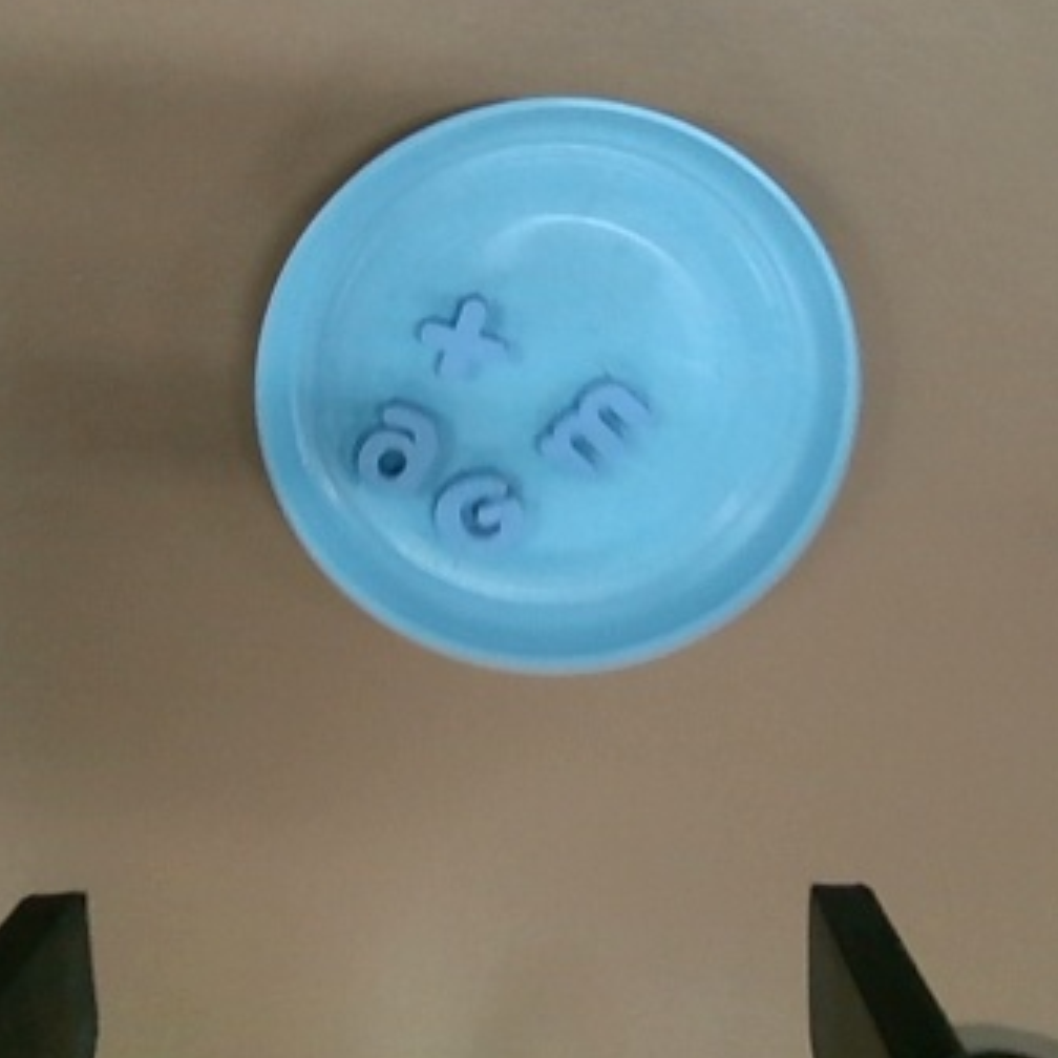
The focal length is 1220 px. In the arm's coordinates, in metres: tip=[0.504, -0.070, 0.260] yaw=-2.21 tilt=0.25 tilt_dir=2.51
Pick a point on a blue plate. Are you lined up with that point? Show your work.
Blue plate: pixel (555, 382)
Spot straight below the gripper: (487, 366)
Error right in the image: about 0.023 m
Error up in the image: about -0.007 m
Image right, in the arm's axes = (cos(yaw), sin(yaw)) = (cos(-2.21), sin(-2.21)) = (-0.597, -0.803)
Image up, in the arm's axes = (-sin(yaw), cos(yaw)) = (0.803, -0.597)
Move = error right * image right + error up * image up = 0.023 * (-0.597, -0.803) + (-0.007) * (0.803, -0.597) = (-0.019, -0.014) m
Target = tip + move = (0.504, -0.070) + (-0.019, -0.014) = (0.485, -0.084) m
Distance to move = sqrt((-0.019)^2 + (-0.014)^2) = 0.024 m
Lined up (within 0.02 m)? 0.024 >= 0.02, so no
